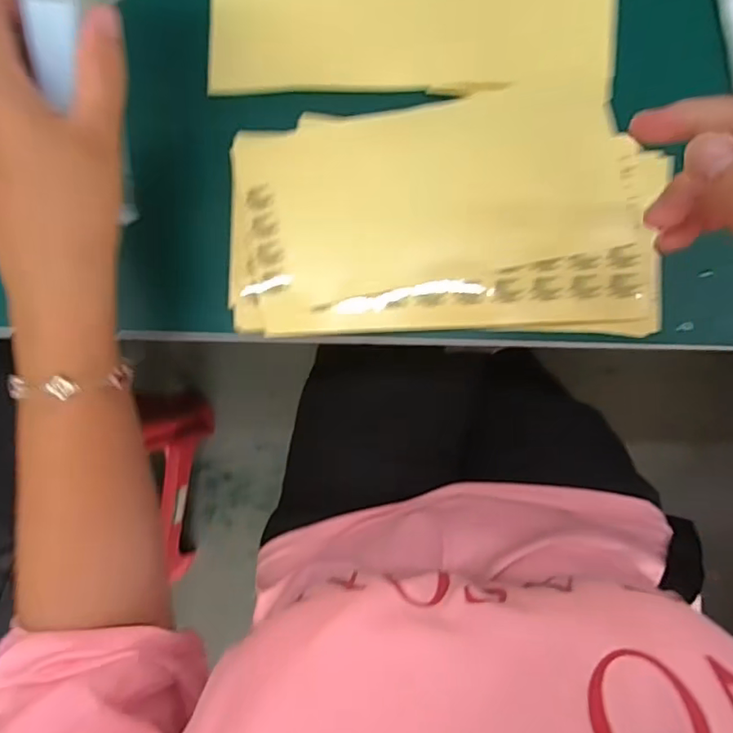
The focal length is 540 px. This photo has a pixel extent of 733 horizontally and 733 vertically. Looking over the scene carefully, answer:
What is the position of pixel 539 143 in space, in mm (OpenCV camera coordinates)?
(99, -127, 312)

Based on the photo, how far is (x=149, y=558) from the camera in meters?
0.311

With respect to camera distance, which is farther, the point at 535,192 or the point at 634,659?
the point at 535,192

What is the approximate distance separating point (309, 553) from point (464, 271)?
0.254 metres

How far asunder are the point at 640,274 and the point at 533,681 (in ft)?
0.723

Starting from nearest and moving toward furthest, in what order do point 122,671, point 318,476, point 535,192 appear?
point 122,671 → point 535,192 → point 318,476

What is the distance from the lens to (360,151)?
0.319m

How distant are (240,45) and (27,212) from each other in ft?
0.613

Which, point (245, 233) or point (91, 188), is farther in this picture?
point (245, 233)

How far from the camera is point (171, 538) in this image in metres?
0.950

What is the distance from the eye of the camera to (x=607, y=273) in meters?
0.311

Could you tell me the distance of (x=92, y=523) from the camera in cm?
28.6

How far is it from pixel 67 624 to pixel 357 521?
0.684 ft

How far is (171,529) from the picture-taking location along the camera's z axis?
0.937 meters

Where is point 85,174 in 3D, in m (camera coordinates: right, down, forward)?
(-0.121, -0.083, 0.232)

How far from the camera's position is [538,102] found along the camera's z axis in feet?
1.030

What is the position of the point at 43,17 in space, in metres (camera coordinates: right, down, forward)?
(-0.136, -0.147, 0.228)

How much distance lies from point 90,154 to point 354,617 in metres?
0.233

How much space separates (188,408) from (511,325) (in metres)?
0.852

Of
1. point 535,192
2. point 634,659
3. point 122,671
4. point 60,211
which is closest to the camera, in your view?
point 634,659

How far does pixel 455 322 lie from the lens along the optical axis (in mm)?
316

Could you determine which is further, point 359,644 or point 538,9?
point 538,9

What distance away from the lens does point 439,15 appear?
1.074ft
